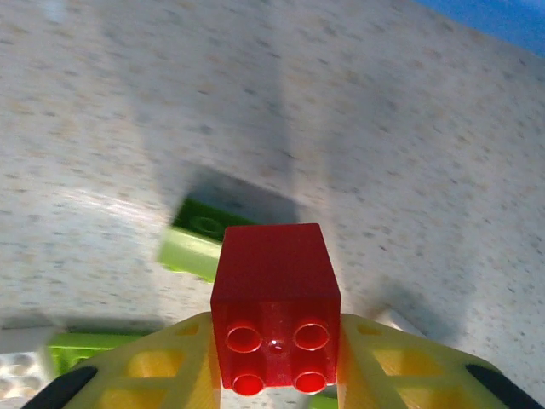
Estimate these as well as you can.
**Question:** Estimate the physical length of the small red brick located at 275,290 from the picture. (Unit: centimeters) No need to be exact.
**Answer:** My estimate is 5 centimeters.

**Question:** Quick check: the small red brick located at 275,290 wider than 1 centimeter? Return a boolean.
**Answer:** True

